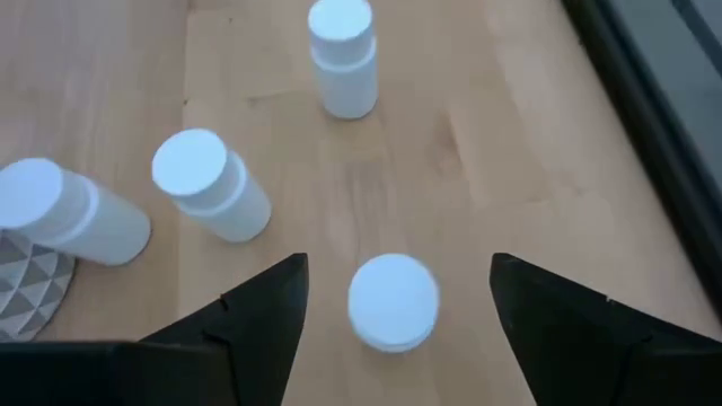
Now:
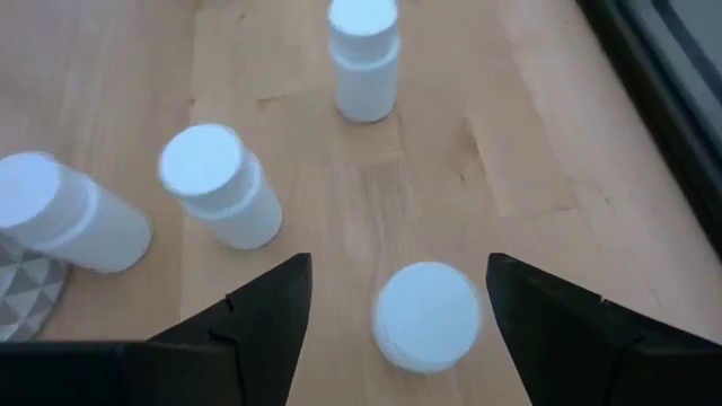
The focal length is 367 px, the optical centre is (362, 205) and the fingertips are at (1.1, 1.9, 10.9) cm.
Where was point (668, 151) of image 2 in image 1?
[640, 144]
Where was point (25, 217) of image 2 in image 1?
[33, 217]
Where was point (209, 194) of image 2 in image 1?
[200, 193]
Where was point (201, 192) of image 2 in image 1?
[191, 192]
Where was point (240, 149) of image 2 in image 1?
[225, 152]
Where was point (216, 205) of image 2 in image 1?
[206, 203]
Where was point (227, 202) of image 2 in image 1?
[215, 200]
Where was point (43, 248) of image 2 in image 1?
[50, 245]
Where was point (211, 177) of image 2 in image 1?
[199, 178]
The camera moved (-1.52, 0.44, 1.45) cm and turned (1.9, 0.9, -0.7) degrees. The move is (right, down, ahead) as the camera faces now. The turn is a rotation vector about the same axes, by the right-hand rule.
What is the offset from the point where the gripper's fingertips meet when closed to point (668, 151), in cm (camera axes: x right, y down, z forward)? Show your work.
In image 1: (640, 144)
Lens distortion: small
Without the rotation = (640, 144) rotated by (-1.9, -0.9, 0.7) degrees = (630, 160)
Disparity in x = 630 - 668 = -38 px
Pixels from centre = 630 - 362 = 268 px
Depth = (focal length * move right - pixels from centre * move ahead) / disparity = (367 * (-1.52) - 268 * 1.45) / (-38) = (-557.84 - 388.6) / (-38) = -946.44 / (-38) = 24.9 cm
Right of the camera ≈ 21.1 cm
Down from the camera ≈ -3.7 cm
From the fingertips = (right, down, depth) - fingertips = (21.1, -3.7, 24.9) - (1.1, 1.9, 10.9) = (20.0, -5.6, 14.0) cm
Between the fingers? no
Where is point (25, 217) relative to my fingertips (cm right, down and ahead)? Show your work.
In image 1: (33, 217)
Lens distortion: small
Without the rotation = (33, 217) rotated by (-1.9, -0.9, 0.7) degrees = (22, 225)
Disparity in y = 225 - 217 = 8 px, too small to triangulate
Depth ≈ 15.7 cm
Right of the camera ≈ -14.6 cm
Down from the camera ≈ 0.5 cm
From the fingertips = (right, down, depth) - fingertips = (-14.6, 0.5, 15.7) - (1.1, 1.9, 10.9) = (-15.7, -1.4, 4.8) cm
Between the fingers? no
